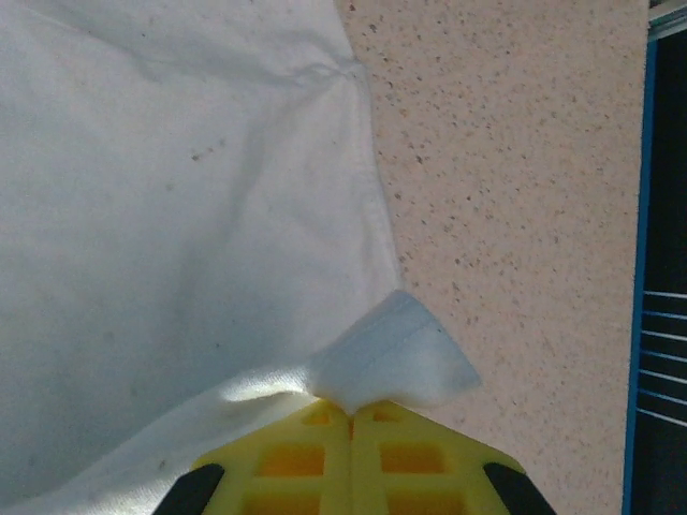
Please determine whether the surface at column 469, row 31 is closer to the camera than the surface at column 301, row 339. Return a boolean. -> False
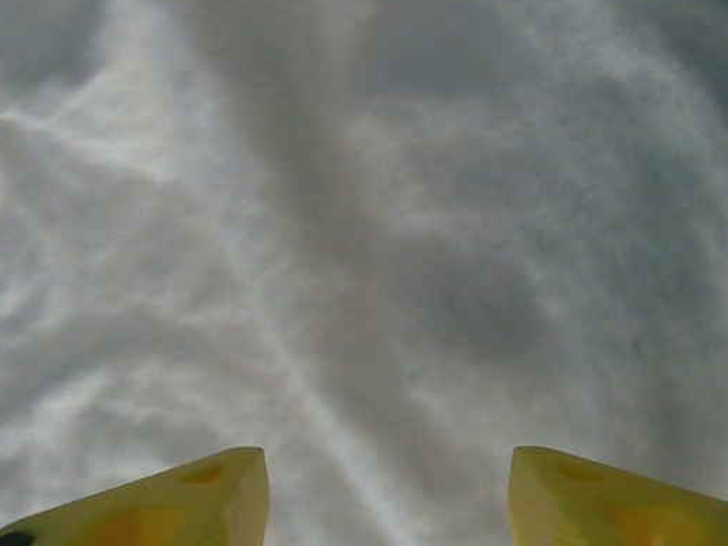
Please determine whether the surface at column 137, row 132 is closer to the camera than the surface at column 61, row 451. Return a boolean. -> True
